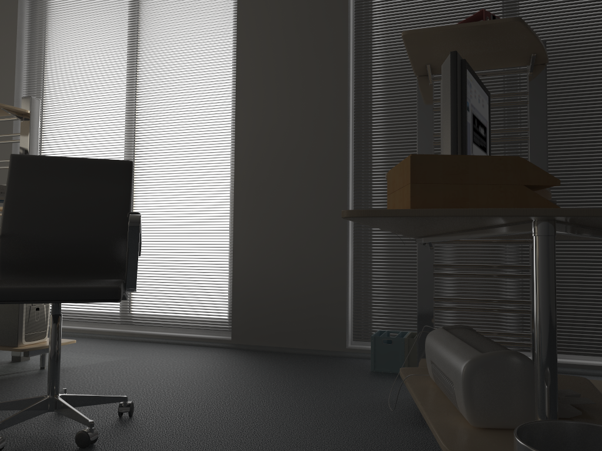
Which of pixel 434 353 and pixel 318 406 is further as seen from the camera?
pixel 318 406

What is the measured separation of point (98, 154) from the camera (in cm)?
409

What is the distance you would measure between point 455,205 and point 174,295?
10.4ft

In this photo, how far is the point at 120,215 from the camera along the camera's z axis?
7.13ft

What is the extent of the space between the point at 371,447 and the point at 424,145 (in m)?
1.30

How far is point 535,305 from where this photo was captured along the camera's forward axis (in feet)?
3.36

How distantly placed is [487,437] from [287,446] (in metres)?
0.88

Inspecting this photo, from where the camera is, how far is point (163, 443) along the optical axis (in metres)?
1.76

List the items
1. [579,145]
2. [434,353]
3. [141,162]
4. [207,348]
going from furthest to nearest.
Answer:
[141,162]
[207,348]
[579,145]
[434,353]

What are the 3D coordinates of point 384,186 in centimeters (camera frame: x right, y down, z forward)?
(54, -25, 333)

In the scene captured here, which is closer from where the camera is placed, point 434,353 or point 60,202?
point 434,353

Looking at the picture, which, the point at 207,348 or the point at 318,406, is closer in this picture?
the point at 318,406

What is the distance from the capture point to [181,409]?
215 centimetres

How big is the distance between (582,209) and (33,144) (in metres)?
3.07

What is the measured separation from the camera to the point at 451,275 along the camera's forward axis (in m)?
2.31

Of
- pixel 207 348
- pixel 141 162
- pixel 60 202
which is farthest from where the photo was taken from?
pixel 141 162

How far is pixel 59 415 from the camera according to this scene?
80.5 inches

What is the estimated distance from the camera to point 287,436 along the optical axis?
6.02 feet

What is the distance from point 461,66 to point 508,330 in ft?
6.19

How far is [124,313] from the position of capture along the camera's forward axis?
3.89 meters

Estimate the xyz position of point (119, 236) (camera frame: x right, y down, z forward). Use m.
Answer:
(-0.75, 0.05, 2.14)

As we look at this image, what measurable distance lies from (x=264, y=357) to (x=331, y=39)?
2.10 meters

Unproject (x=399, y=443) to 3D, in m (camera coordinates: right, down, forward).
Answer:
(0.34, 0.74, 1.78)
